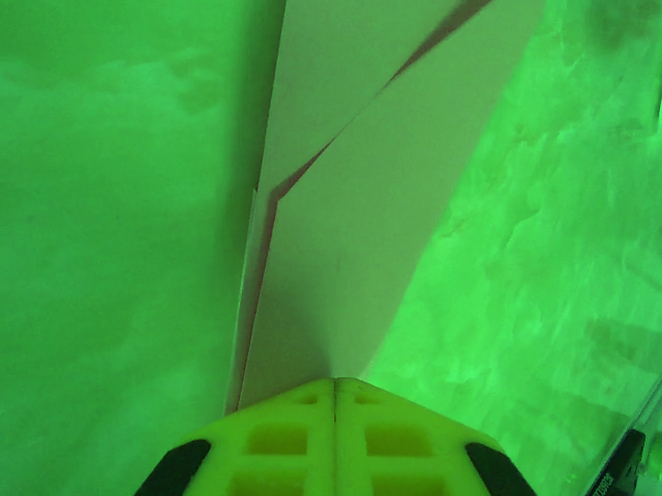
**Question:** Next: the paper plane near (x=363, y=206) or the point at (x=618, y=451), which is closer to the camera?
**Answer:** the paper plane near (x=363, y=206)

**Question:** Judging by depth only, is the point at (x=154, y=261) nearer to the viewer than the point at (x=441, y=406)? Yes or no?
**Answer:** yes

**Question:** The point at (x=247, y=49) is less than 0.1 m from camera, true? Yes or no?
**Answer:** yes

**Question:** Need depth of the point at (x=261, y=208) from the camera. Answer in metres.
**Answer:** 0.075 m

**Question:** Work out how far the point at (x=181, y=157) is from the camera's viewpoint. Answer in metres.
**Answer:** 0.065 m

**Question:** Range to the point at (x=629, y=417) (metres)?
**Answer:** 0.357 m

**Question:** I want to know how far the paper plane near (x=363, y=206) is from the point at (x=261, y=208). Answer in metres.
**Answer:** 0.026 m

